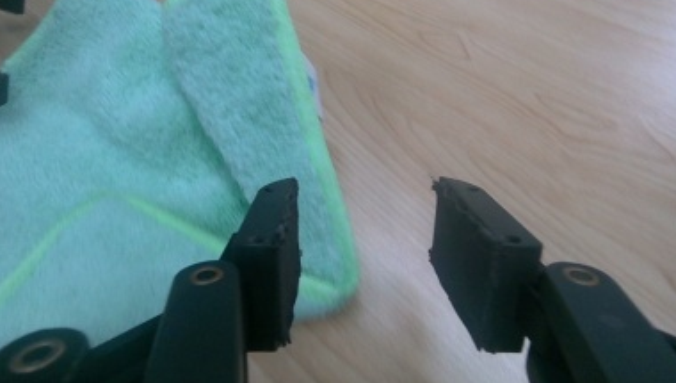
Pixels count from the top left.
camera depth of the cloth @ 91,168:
7.4 in.
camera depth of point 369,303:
6.0 in.
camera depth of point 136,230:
6.8 in.
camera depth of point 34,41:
8.6 in.
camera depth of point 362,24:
8.6 in.
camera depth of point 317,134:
7.0 in.
